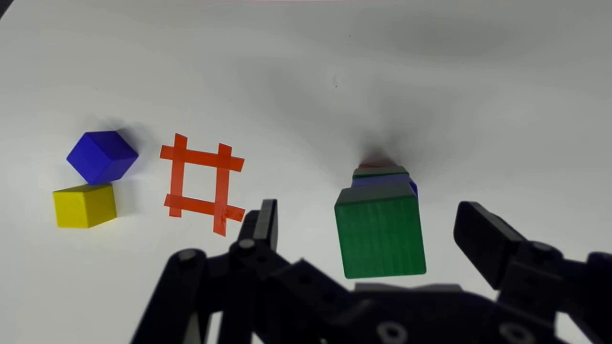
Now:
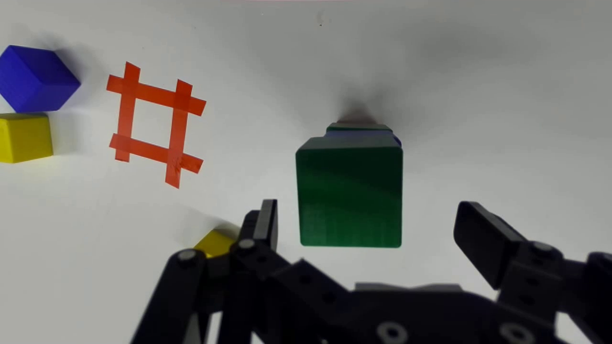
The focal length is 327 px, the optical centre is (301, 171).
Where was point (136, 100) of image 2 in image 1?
[185, 164]
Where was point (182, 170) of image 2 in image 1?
[228, 220]
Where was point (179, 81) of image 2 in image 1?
[220, 144]
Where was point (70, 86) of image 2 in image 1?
[130, 158]
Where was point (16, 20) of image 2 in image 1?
[86, 110]
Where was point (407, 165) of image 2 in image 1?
[427, 196]
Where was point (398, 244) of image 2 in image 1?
[424, 271]
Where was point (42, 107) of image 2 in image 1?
[108, 178]
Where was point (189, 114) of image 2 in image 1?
[230, 171]
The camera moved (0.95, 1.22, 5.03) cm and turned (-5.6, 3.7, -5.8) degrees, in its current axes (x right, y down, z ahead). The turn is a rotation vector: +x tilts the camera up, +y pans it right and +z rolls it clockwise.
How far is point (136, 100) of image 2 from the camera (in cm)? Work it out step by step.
In image 1: (185, 164)
Lens distortion: small
Corrected for the turn = (185, 164) rotated by (5.6, -3.7, 5.8) degrees = (163, 118)
Shift in x = 163 − 136 = 27 px
Pixels from centre = 163 − 301 = -138 px
Depth = (focal length × move right − pixels from centre × move ahead) / shift = (327 × 0.95 − (-138) × 5.03) / 27 = (310.65 − (-694.14)) / 27 = 1004.79 / 27 = 37.2 cm
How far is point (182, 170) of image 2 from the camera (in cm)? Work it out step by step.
In image 1: (228, 220)
Lens distortion: small
Corrected for the turn = (228, 220) rotated by (5.6, -3.7, 5.8) degrees = (203, 180)
Shift in x = 203 − 182 = 21 px
Pixels from centre = 203 − 301 = -98 px
Depth = (focal length × move right − pixels from centre × move ahead) / shift = (327 × 0.95 − (-98) × 5.03) / 21 = (310.65 − (-492.94)) / 21 = 803.59 / 21 = 38.3 cm
